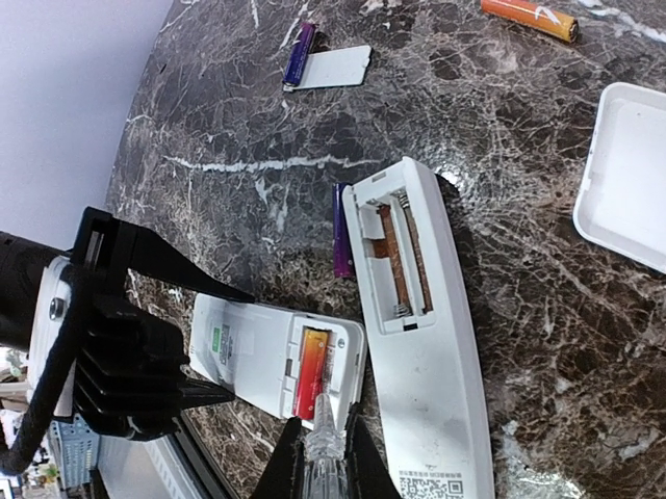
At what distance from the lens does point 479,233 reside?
124mm

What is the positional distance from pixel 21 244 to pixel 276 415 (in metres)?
0.151

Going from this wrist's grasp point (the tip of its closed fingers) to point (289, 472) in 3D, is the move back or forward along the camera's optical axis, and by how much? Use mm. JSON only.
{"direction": "back", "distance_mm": 29}

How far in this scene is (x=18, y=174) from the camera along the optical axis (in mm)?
455

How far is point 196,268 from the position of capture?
16.6 cm

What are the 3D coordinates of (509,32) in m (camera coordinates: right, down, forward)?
(0.078, -0.091, 0.115)

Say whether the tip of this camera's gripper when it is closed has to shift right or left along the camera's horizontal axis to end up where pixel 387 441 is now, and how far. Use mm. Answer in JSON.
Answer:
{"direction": "right", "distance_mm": 23}

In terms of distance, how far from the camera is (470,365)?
0.109 meters

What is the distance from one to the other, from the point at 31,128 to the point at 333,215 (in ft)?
1.946

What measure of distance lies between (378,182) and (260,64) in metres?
0.164

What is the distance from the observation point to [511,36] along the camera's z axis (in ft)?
0.377

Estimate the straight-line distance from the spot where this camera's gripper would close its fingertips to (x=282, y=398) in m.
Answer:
0.074

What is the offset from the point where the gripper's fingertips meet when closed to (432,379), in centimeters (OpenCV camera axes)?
(3.6, -0.9, 1.5)

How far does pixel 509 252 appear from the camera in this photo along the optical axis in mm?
115

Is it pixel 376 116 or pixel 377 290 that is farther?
pixel 376 116

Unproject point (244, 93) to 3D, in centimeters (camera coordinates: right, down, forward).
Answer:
(-6.0, -11.8, 24.6)

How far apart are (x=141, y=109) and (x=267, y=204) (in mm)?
385

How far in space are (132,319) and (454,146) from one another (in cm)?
12.8

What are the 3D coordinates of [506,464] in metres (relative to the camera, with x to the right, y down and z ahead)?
(0.068, 0.079, 0.104)

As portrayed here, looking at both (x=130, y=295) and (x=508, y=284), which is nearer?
(x=508, y=284)

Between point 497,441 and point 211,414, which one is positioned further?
point 211,414

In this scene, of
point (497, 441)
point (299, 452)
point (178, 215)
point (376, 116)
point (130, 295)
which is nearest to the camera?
point (299, 452)

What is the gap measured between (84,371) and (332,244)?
125 millimetres

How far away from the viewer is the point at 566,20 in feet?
0.296

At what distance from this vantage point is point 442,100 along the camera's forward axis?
13.7cm

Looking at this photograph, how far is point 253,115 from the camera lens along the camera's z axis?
0.765ft

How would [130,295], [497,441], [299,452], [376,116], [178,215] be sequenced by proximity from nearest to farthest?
1. [299,452]
2. [497,441]
3. [376,116]
4. [178,215]
5. [130,295]
